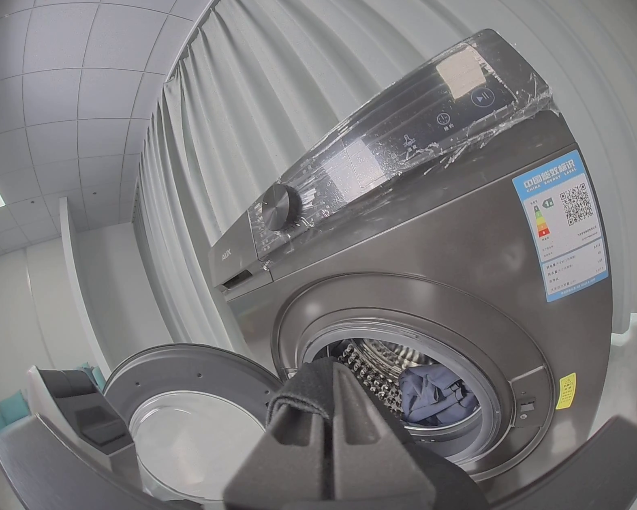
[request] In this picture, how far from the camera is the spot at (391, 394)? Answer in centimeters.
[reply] 47.6 centimeters
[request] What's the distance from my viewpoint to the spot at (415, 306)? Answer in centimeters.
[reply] 20.6 centimeters
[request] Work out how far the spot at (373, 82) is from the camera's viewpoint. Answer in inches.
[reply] 25.3 inches
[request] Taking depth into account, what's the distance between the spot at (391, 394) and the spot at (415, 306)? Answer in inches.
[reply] 16.7 inches
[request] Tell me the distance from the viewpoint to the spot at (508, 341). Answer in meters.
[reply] 0.151 meters
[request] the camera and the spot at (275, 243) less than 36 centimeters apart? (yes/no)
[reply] Yes
